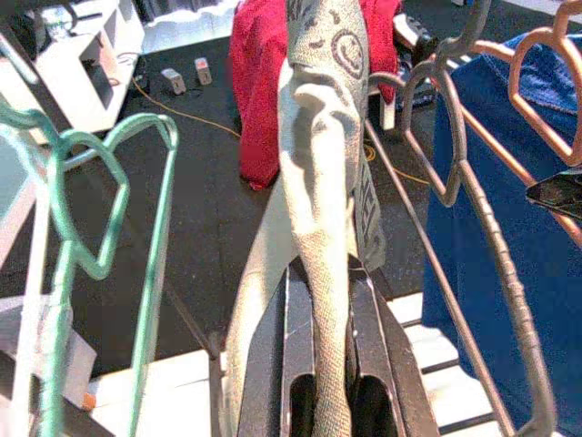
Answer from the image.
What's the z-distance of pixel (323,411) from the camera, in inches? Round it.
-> 3 inches
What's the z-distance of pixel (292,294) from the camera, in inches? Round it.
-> 3 inches
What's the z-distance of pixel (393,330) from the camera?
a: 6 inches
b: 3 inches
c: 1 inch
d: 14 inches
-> b: 3 inches
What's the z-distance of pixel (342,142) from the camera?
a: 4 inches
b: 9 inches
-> a: 4 inches
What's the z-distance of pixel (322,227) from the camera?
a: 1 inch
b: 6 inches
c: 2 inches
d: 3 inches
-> d: 3 inches
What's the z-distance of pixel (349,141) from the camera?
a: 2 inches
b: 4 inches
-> b: 4 inches
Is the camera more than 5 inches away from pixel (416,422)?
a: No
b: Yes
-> a: No
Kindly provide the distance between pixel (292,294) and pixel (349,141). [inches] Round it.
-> 2 inches
